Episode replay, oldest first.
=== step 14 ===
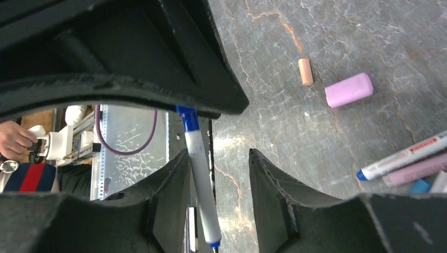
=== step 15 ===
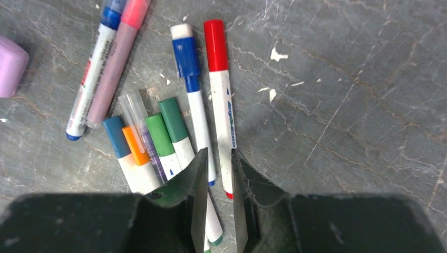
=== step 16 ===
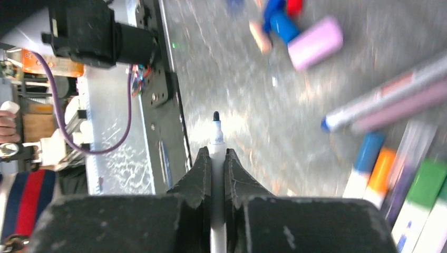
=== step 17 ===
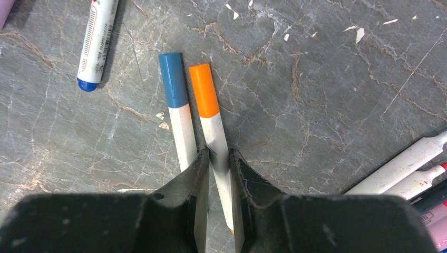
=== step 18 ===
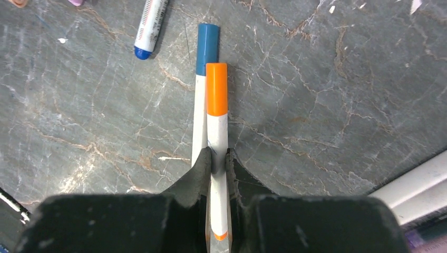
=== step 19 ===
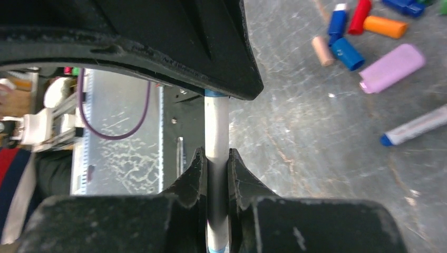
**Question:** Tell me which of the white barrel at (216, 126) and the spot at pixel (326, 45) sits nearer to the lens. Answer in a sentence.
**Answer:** Of the two, the white barrel at (216, 126) and the spot at pixel (326, 45), the one nearest the camera is the white barrel at (216, 126).

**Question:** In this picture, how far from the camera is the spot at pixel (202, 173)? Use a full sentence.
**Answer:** The distance from the camera to the spot at pixel (202, 173) comes out to 10.0 cm.

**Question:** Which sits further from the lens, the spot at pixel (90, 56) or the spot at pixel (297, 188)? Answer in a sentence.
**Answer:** Between the spot at pixel (297, 188) and the spot at pixel (90, 56), the greater distance from the camera belongs to the spot at pixel (297, 188).

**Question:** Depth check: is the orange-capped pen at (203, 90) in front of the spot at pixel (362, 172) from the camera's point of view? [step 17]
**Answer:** Yes.

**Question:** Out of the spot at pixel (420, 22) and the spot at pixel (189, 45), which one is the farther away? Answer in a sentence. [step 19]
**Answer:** Between the spot at pixel (420, 22) and the spot at pixel (189, 45), the one lying at greater depth is the spot at pixel (420, 22).

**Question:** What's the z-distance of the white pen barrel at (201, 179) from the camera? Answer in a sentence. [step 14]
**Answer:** Looking through the camera, the white pen barrel at (201, 179) is about 13.0 cm away.

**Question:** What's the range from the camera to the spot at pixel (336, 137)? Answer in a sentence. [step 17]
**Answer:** The camera depth at the spot at pixel (336, 137) is 15.1 cm.

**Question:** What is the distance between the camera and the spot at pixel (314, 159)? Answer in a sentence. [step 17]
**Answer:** The camera sees the spot at pixel (314, 159) at a depth of 15.7 cm.

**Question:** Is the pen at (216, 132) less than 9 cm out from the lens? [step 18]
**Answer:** No.

